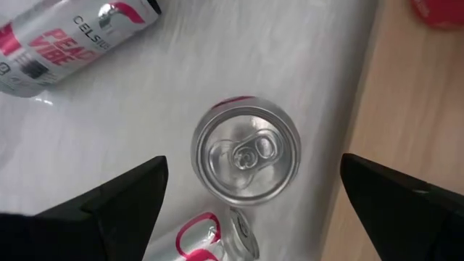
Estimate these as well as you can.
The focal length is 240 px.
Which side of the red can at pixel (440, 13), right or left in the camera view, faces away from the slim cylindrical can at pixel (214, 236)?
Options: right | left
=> right
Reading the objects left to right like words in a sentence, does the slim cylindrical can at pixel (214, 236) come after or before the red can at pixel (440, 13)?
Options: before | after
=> before
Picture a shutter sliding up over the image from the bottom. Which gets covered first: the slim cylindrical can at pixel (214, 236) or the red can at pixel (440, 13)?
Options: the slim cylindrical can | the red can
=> the slim cylindrical can
